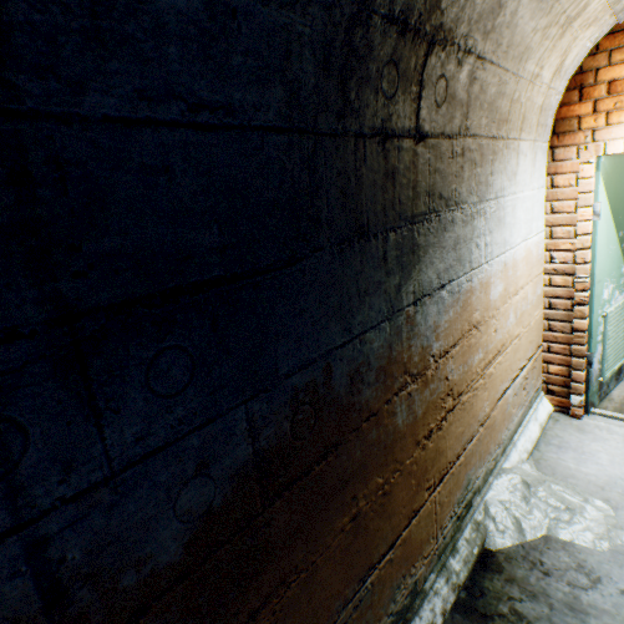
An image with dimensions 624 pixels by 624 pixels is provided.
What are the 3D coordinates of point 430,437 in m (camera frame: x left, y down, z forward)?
(-0.56, 0.59, 1.92)

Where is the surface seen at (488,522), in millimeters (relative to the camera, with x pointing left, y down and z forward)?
(-1058, 1251, 2439)

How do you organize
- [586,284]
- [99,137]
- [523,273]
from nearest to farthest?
[99,137] → [523,273] → [586,284]

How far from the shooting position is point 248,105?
0.92 m

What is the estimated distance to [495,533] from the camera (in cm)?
240

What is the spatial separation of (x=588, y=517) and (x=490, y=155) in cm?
221

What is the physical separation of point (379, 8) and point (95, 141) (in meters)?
0.92

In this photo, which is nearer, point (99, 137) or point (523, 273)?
point (99, 137)

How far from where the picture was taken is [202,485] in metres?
0.98

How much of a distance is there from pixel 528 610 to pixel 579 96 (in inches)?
126

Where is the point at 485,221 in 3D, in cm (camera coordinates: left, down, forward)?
(-96, -51, 218)

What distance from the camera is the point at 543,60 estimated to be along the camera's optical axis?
2220mm

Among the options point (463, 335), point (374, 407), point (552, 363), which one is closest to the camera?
point (374, 407)

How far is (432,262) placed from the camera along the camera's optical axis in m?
1.76

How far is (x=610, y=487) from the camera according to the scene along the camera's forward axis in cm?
267

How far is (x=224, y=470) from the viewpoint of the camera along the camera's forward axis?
1029mm

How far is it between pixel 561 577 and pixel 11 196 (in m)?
2.83

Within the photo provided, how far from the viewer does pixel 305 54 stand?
3.29ft

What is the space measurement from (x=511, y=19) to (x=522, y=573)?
2749 millimetres

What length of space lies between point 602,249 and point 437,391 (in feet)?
7.30

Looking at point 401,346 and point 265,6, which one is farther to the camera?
point 401,346

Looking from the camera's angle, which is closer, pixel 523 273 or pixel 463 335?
pixel 463 335

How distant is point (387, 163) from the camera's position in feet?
4.62
